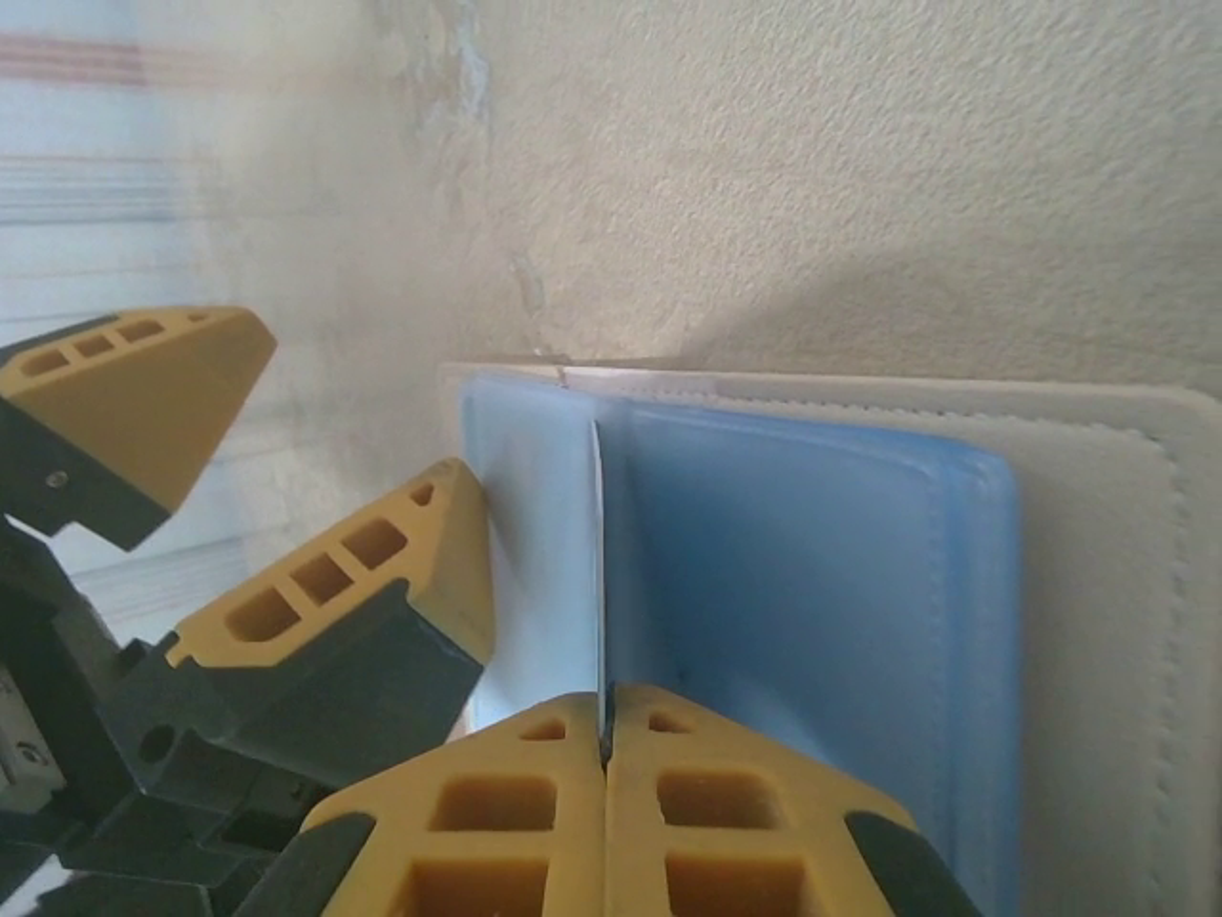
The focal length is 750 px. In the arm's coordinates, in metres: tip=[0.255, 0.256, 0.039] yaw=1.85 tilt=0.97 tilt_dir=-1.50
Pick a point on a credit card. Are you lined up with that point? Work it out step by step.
Credit card: pixel (600, 575)
Going straight down, the gripper lands at: (746, 666)
Gap right in the picture: about -0.023 m
Gap up in the picture: about 0.009 m
Picture right, in the arm's axes = (cos(yaw), sin(yaw)) = (cos(1.85), sin(1.85)) = (-0.276, 0.961)
Picture up, in the arm's axes = (-sin(yaw), cos(yaw)) = (-0.961, -0.276)
Move = gap right * picture right + gap up * picture up = -0.023 * (-0.276, 0.961) + 0.009 * (-0.961, -0.276) = (-0.002, -0.025) m
Target = tip + move = (0.255, 0.256) + (-0.002, -0.025) = (0.253, 0.231) m
Length of the move = sqrt((-0.002)^2 + (-0.025)^2) = 0.025 m
Lined up (within 0.02 m)? 0.025 >= 0.02, so no
